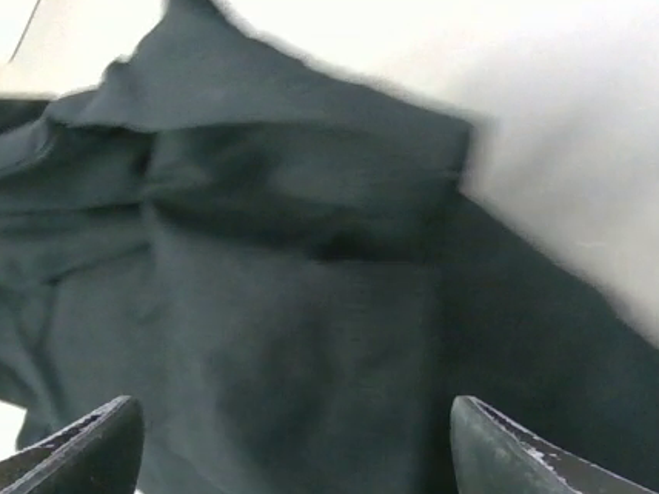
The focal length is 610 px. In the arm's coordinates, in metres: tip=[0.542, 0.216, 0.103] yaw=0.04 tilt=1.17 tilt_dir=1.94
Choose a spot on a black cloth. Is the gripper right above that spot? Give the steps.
Black cloth: at (327, 347)
Spot straight below the gripper: (313, 412)
Gap right in the image ≈ 0.002 m
Gap up in the image ≈ 0.017 m
Image right, in the arm's axes = (cos(yaw), sin(yaw)) = (cos(0.04), sin(0.04)) = (0.999, 0.040)
Image up, in the arm's axes = (-sin(yaw), cos(yaw)) = (-0.040, 0.999)
Move = gap right * image right + gap up * image up = 0.002 * (0.999, 0.040) + 0.017 * (-0.040, 0.999) = (0.001, 0.017) m
New position = tip + move = (0.542, 0.216) + (0.001, 0.017) = (0.543, 0.233) m
Length of the move = sqrt(0.001^2 + 0.017^2) = 0.017 m
Lined up (within 0.02 m)? 0.017 < 0.02, so yes
